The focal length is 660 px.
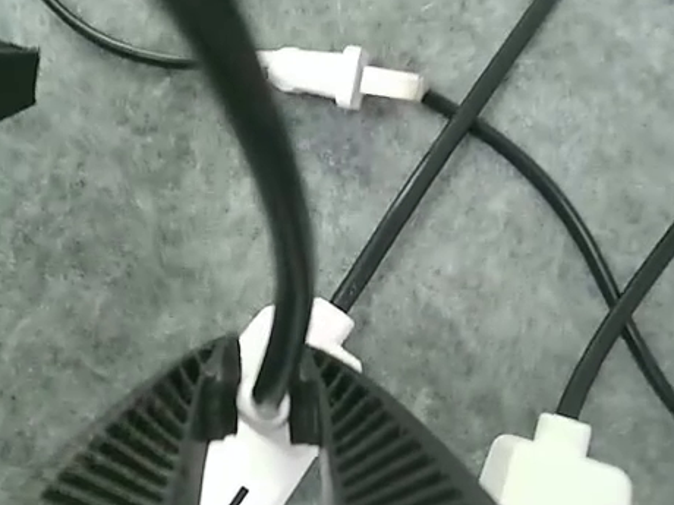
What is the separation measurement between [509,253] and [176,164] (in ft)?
0.287

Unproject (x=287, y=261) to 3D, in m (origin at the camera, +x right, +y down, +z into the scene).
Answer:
(-0.009, 0.002, 0.116)

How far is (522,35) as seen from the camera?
0.564ft

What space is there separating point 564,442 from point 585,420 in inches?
0.83

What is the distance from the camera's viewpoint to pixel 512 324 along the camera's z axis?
0.169 m

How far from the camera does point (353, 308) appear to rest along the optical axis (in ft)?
0.554

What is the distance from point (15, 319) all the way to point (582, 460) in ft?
0.450

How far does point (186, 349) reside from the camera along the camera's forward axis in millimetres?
165

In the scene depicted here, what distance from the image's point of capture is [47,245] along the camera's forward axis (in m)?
0.166

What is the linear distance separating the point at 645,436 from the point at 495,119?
8.6 cm

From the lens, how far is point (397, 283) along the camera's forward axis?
6.67 inches

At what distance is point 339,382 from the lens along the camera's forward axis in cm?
11.6

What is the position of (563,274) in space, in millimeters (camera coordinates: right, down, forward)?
(56, 5, 171)

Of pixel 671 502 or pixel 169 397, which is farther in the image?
pixel 671 502

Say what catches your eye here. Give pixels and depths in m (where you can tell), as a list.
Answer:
- thick cable (216, 57)
- white socket (245, 495): 0.160 m
- held plug (254, 404): 0.129 m

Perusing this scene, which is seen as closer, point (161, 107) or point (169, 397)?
point (169, 397)

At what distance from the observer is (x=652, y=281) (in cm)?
16.7
